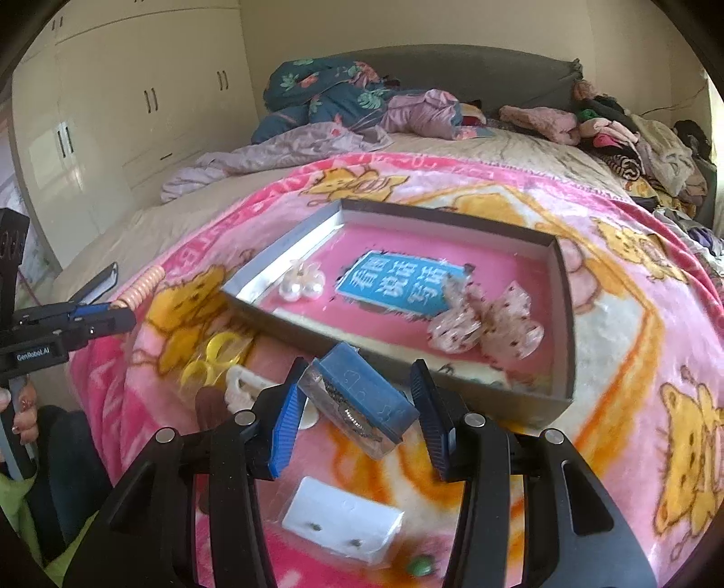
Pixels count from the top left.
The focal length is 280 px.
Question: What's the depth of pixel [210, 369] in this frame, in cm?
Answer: around 20.6 centimetres

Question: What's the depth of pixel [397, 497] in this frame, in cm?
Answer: around 13.8 centimetres

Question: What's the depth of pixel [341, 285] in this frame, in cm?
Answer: around 28.8 centimetres

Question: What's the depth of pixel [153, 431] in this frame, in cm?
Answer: around 17.8 centimetres

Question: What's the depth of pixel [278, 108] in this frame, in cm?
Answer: around 113.2 centimetres

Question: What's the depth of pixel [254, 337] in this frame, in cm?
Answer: around 24.8 centimetres

